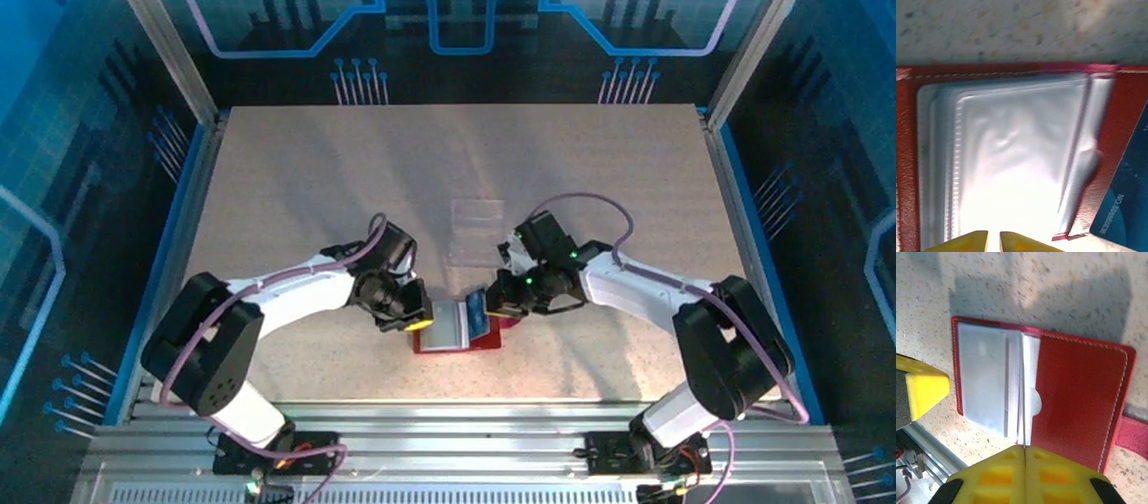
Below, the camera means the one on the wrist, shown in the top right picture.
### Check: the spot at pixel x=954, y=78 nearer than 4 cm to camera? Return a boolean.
False

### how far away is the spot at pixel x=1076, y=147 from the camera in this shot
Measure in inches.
About 5.2 in

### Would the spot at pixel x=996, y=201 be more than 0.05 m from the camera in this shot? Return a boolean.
True

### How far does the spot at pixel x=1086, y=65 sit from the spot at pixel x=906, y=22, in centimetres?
About 7.4 cm

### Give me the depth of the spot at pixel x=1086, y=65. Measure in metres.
About 0.122 m

